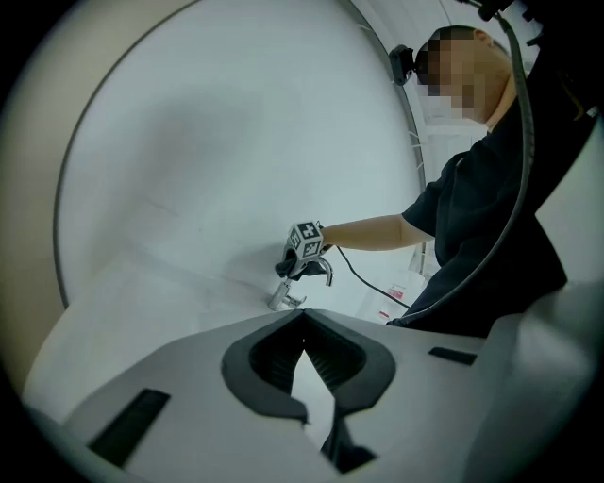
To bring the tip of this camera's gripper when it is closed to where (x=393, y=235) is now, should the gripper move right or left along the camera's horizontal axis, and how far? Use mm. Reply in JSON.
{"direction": "right", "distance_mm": 257}

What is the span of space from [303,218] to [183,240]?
42.0 centimetres

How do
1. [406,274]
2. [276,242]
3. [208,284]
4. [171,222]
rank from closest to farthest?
[171,222] < [208,284] < [276,242] < [406,274]

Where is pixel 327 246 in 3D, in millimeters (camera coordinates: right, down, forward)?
(77, 25, 459)

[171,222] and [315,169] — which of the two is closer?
[171,222]

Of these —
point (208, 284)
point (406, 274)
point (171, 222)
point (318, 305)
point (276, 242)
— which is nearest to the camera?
point (171, 222)

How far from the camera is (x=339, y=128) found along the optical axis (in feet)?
1.87

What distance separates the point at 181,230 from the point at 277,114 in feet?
1.57

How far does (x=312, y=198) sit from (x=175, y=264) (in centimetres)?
53.0

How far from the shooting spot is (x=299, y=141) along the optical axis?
0.47 m

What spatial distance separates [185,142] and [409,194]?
182.6cm

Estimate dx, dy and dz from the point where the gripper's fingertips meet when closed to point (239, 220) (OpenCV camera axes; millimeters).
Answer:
(-207, -112, 308)

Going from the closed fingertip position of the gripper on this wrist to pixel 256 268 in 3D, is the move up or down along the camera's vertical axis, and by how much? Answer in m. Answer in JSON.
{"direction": "down", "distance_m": 0.052}

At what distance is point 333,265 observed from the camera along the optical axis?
0.76 m

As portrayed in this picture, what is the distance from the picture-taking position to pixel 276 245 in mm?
521

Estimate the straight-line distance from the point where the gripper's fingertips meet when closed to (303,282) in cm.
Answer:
56.0

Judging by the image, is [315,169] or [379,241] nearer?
[379,241]

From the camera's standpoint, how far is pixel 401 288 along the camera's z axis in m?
1.01

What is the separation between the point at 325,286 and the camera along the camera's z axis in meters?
0.77

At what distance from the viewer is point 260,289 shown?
518 millimetres

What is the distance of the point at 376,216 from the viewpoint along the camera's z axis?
0.92 m

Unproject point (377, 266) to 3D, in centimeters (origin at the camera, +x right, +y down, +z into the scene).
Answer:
(59.5, 22.3, 106.6)

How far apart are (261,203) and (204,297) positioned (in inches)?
13.72

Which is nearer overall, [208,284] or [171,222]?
[171,222]

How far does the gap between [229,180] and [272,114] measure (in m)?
0.27

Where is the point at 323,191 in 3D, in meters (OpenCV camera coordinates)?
(0.086, -0.205, 0.597)

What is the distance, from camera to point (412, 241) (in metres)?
0.37
